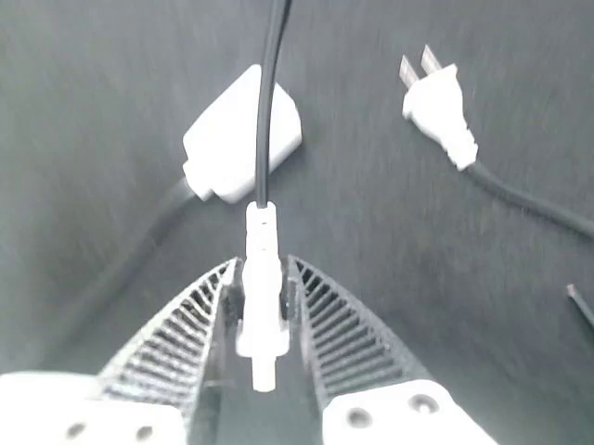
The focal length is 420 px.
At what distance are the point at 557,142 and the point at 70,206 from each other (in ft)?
0.798

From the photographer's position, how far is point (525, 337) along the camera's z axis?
6.73 inches

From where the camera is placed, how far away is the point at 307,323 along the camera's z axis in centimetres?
10.3

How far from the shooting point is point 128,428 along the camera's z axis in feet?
0.234

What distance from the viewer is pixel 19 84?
0.846ft

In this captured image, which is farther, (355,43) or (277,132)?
(355,43)

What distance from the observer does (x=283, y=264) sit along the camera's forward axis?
12.4cm

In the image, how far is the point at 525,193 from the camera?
0.188m

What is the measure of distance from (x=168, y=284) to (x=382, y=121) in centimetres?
13.2

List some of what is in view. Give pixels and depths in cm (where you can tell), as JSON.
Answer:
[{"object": "white outlet socket", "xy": [224, 149], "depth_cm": 19.8}, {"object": "white two-prong plug", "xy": [262, 233]}]

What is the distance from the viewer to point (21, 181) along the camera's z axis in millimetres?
237

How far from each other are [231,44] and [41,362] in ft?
0.628

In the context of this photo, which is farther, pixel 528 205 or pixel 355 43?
pixel 355 43

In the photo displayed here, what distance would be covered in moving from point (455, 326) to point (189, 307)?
0.119 meters

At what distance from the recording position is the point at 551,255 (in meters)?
0.179

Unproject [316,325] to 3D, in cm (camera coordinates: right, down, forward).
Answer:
(0.6, 2.6, 10.1)

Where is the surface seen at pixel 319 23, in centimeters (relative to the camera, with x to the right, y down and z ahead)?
(1.5, -10.6, 23.3)

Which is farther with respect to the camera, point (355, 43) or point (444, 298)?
point (355, 43)
